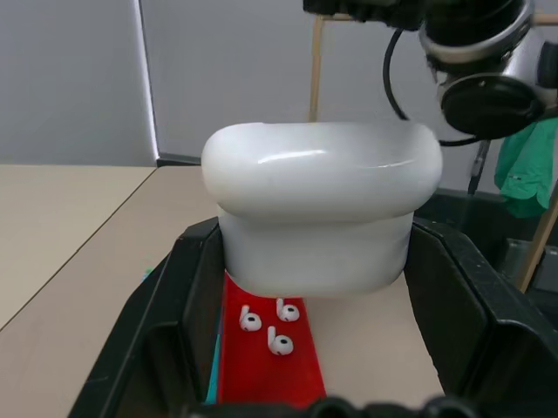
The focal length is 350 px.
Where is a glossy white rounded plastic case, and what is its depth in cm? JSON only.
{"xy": [318, 199], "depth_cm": 7.2}
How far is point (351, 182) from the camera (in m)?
0.070
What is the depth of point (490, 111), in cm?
23.8
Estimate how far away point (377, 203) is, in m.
0.072
